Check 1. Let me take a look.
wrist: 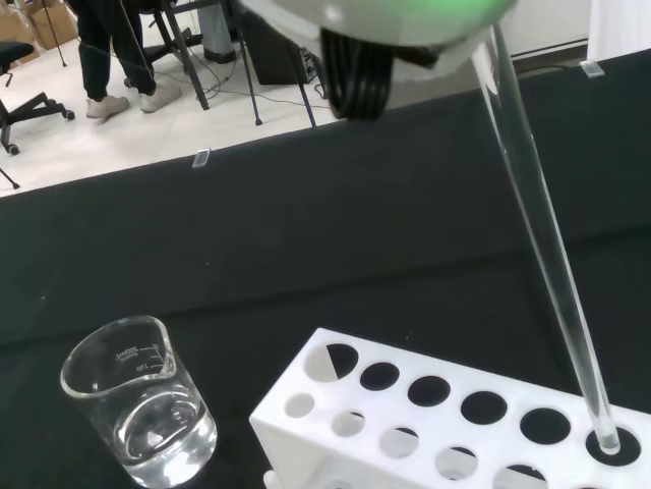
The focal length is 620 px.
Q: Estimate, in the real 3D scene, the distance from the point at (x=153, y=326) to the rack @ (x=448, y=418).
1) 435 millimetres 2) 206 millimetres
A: 2) 206 millimetres
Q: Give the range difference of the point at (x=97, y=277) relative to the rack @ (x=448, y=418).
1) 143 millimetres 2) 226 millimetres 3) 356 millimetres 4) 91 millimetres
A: 3) 356 millimetres
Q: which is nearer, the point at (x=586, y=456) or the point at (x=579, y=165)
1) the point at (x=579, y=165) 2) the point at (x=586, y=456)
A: 2) the point at (x=586, y=456)
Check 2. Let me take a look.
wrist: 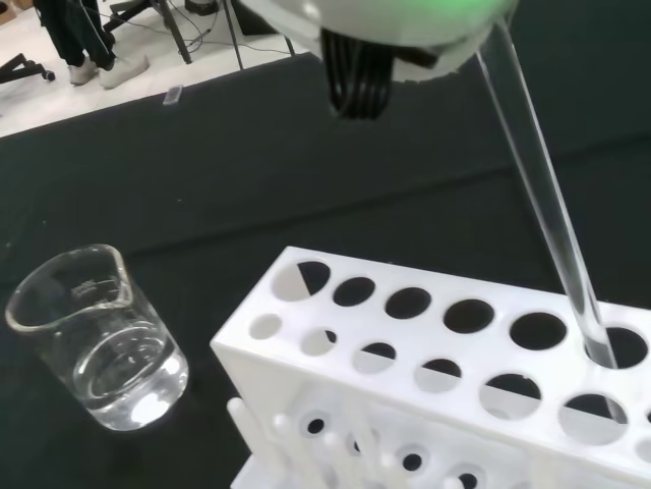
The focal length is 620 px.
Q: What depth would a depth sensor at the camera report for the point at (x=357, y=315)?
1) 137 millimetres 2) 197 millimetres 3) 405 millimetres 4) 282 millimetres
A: 4) 282 millimetres
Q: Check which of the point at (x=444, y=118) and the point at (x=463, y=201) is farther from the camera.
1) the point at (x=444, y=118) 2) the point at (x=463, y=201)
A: 1) the point at (x=444, y=118)
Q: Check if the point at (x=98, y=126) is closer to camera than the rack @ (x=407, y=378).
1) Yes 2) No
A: 2) No
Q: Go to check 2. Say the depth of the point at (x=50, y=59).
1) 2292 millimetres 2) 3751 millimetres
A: 2) 3751 millimetres
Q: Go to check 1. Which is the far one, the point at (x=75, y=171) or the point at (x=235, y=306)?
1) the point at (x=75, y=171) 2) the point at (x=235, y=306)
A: 1) the point at (x=75, y=171)
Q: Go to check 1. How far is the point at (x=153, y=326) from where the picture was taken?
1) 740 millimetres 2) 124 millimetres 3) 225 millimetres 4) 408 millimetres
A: 4) 408 millimetres
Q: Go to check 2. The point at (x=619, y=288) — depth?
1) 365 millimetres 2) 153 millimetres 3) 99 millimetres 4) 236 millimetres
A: 1) 365 millimetres
